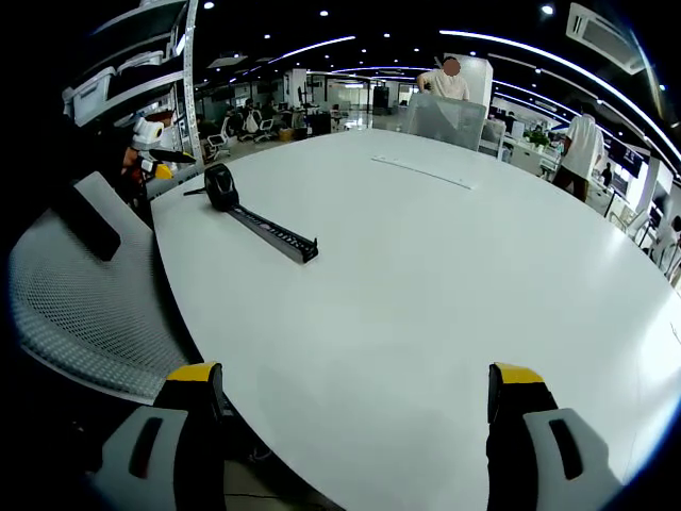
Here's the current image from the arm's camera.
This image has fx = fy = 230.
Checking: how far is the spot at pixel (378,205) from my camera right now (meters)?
It's 0.385m away.
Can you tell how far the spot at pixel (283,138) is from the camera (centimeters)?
409.0cm.
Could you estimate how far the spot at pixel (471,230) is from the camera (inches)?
13.1in or so.
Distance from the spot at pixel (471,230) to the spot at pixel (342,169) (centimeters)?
The distance is about 35.3cm.
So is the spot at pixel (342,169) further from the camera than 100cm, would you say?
No.
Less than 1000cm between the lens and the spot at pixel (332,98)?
Yes.
